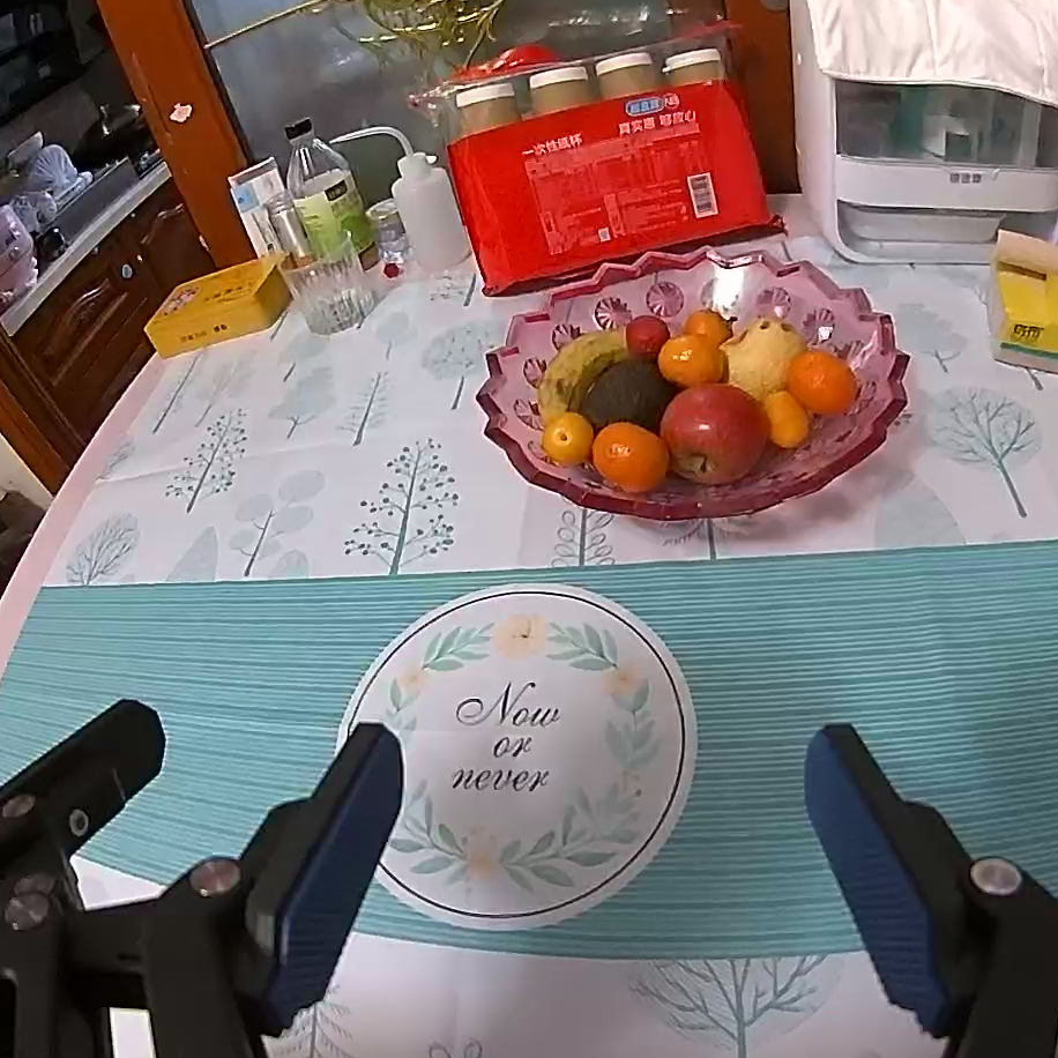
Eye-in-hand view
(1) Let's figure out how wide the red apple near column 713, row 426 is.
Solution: About 0.064 meters
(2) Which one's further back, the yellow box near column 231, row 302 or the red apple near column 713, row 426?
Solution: The yellow box
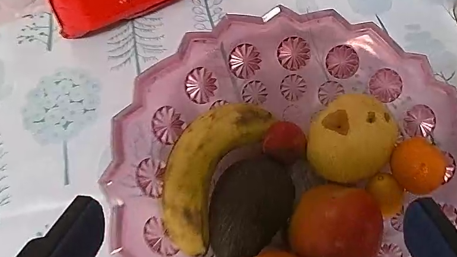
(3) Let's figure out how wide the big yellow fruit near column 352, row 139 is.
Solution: About 0.068 meters
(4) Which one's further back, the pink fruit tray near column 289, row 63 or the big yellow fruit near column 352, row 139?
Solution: The pink fruit tray
